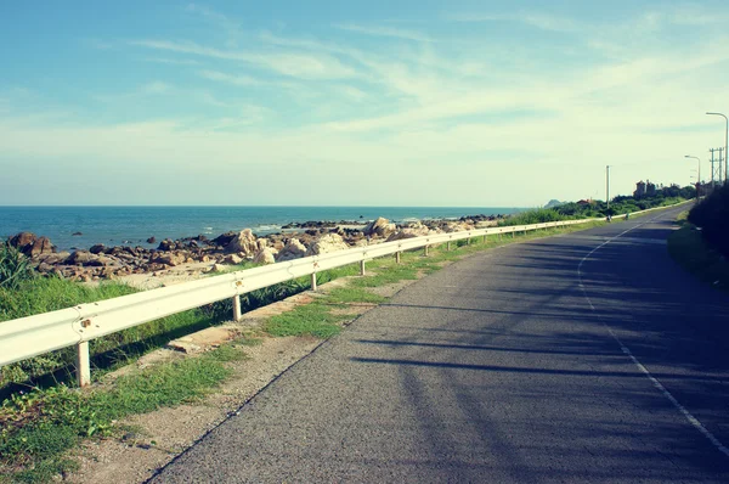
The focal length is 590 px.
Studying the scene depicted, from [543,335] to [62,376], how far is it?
6.45 m

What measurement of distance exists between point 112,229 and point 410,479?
231 feet

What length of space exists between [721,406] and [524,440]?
2.38 meters

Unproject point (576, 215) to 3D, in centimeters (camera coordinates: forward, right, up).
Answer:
(5875, 2100, 259)

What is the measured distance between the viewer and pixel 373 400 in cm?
559

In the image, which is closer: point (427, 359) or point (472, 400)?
point (472, 400)

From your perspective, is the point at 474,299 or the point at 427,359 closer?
the point at 427,359

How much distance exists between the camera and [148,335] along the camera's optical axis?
8664mm

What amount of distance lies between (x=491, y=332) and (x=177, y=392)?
4.74m

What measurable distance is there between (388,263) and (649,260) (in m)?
9.72

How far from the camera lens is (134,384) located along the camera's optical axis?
5793 mm

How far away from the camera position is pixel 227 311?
34.2 feet

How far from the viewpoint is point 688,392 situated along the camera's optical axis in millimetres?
6141

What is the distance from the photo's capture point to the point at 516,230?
33.8 meters

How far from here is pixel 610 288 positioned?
45.3 ft

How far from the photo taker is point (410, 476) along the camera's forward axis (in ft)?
13.3

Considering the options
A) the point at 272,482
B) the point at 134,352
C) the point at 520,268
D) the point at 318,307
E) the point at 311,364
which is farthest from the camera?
the point at 520,268

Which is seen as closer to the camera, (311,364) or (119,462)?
(119,462)

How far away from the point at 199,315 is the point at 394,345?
4009mm

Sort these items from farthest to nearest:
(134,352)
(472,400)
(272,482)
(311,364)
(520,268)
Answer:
(520,268) > (134,352) > (311,364) > (472,400) > (272,482)

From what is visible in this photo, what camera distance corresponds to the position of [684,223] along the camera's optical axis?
4709cm

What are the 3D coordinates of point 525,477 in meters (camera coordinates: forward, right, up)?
(4.08, 1.11, -1.62)

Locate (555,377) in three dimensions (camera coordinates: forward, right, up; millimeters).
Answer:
(6531, 2107, -1492)
